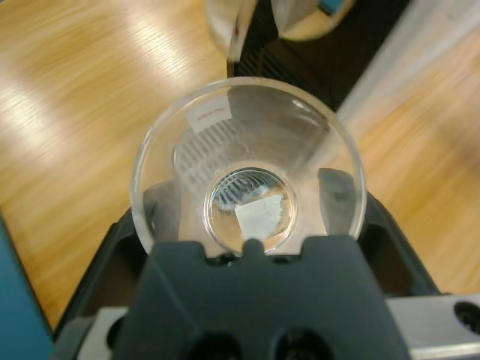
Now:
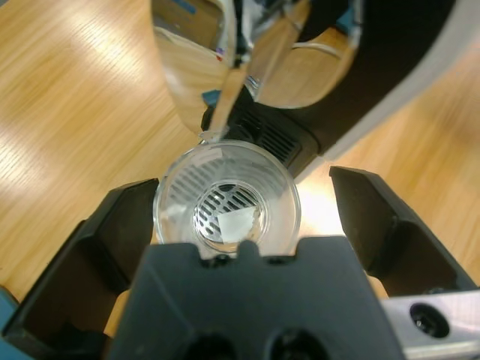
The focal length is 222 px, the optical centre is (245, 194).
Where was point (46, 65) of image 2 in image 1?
[95, 24]
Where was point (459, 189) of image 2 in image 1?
[468, 220]
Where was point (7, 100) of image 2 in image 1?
[52, 45]
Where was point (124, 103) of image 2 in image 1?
[157, 70]
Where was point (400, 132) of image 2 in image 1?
[416, 152]
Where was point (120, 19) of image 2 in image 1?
[172, 0]
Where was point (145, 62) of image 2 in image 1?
[186, 40]
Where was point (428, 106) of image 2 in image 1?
[448, 134]
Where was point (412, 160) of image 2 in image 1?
[424, 182]
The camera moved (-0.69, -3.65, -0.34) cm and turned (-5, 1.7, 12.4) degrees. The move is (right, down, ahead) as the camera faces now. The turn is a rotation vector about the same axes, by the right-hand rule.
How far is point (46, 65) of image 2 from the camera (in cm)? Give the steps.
Same point in image 1: (95, 24)
Lens distortion: too large to triangulate
Depth by eye ≈ 23.6 cm
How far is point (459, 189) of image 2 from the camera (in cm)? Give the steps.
Same point in image 1: (468, 220)
Lens distortion: too large to triangulate
Depth by eye ≈ 23.2 cm
